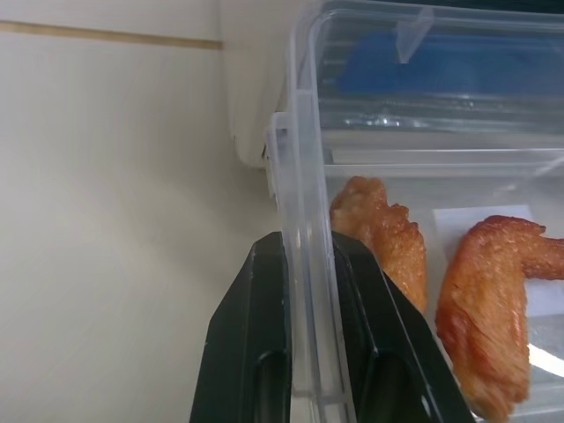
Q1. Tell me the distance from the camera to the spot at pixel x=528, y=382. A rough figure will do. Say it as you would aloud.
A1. ten centimetres

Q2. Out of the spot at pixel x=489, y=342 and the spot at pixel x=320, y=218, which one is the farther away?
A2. the spot at pixel x=489, y=342

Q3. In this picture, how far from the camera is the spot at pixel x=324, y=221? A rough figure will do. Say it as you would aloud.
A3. eight centimetres

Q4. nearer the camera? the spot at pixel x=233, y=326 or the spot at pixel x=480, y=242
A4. the spot at pixel x=233, y=326

